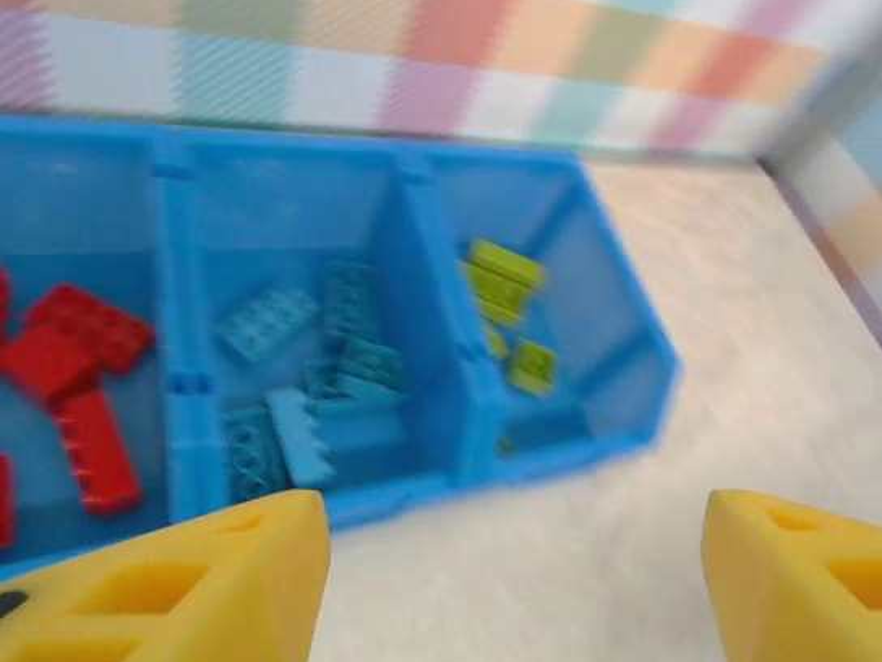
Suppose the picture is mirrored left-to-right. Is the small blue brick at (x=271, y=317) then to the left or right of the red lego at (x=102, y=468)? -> left
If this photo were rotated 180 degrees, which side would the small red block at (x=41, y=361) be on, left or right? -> right
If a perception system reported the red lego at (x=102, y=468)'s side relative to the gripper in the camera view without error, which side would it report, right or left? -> left
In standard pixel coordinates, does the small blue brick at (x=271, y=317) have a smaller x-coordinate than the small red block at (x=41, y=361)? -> no
